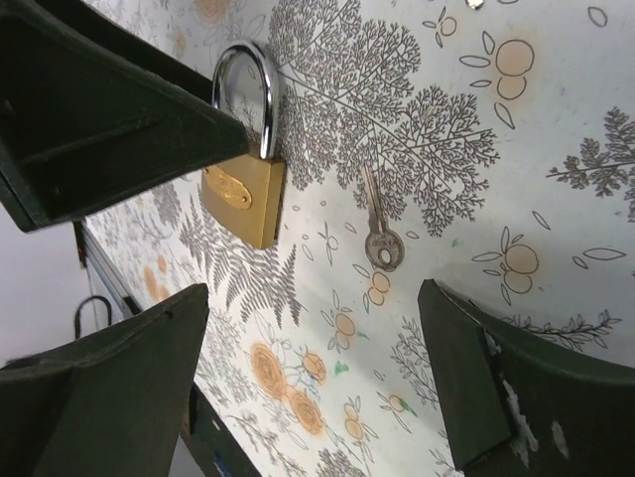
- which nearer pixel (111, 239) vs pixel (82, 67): Pixel (82, 67).
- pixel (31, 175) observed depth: 12.6 cm.
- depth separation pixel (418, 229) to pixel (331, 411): 7.1 cm.
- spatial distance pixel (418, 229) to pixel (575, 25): 7.6 cm.
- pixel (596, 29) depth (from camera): 9.6 cm.
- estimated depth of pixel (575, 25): 9.9 cm.
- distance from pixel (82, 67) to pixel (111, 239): 42.7 cm.
